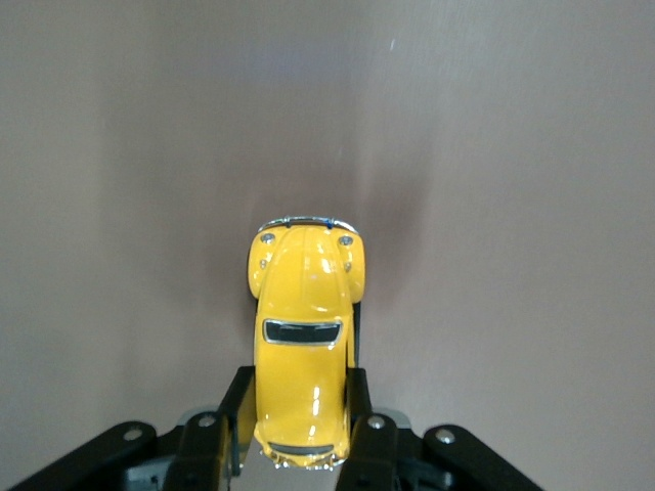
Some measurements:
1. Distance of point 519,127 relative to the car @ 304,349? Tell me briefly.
Taking depth into account, the car @ 304,349 and point 519,127 are 12.4 centimetres apart.
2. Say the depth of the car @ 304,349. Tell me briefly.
In camera coordinates, the car @ 304,349 has a depth of 14.3 centimetres.
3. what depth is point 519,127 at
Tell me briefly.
Seen from the camera, point 519,127 lies at a depth of 16.2 centimetres.
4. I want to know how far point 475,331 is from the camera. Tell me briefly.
Looking through the camera, point 475,331 is about 17.6 centimetres away.
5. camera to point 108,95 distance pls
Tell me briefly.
The estimated depth of point 108,95 from the camera is 16.4 centimetres.
